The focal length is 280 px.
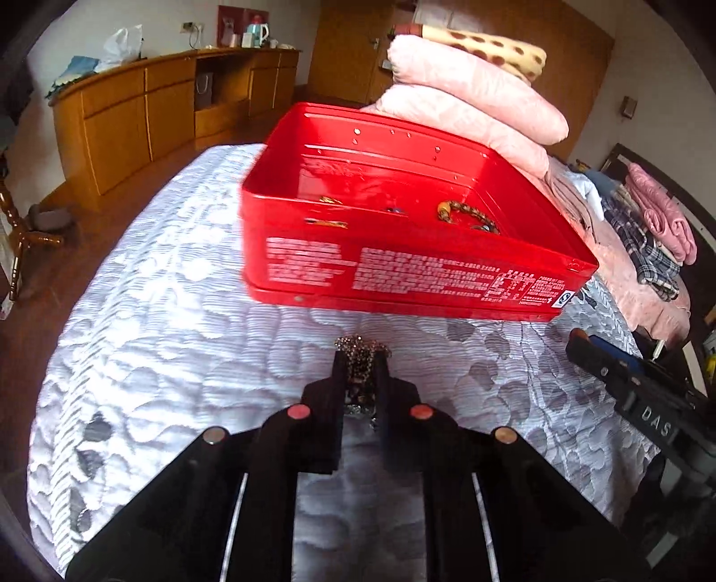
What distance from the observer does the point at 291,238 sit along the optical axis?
0.119 m

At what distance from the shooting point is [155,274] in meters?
0.144

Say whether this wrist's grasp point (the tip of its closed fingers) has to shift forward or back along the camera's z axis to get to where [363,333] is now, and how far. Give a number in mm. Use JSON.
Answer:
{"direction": "forward", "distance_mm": 24}

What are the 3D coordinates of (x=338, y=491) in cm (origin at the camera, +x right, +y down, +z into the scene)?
(-0.9, 8.5, 9.6)

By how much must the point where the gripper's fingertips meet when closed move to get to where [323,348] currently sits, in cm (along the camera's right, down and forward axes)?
(-1.9, -0.6, 1.3)

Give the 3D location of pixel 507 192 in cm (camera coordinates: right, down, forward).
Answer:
(17.1, -11.8, 27.1)

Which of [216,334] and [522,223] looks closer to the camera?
[216,334]

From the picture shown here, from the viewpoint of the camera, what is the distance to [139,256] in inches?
5.91

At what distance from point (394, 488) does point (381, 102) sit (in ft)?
3.286

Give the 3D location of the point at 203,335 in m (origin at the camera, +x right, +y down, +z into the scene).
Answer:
(-0.084, 0.022, 0.130)

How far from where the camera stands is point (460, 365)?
15.4 centimetres

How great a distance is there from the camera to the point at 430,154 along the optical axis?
305 millimetres

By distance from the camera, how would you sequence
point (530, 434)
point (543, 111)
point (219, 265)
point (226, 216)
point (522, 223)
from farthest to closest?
1. point (543, 111)
2. point (522, 223)
3. point (226, 216)
4. point (219, 265)
5. point (530, 434)

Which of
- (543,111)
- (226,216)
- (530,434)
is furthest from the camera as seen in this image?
(543,111)

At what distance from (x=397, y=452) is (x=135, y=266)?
194 millimetres

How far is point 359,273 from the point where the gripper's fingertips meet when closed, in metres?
0.046

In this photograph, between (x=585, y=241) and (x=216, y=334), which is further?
(x=585, y=241)

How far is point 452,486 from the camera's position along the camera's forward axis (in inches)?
1.84

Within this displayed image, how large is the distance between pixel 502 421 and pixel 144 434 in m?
0.190

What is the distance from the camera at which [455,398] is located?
138mm

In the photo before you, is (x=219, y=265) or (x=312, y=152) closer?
(x=219, y=265)

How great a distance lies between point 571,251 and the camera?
182 mm

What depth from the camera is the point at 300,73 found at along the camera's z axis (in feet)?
9.006

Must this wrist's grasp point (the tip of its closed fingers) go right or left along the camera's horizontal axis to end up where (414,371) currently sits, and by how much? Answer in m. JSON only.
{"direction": "right", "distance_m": 0.030}

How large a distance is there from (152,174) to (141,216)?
1.376m

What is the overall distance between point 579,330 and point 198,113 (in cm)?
194.0

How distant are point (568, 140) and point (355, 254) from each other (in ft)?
12.587
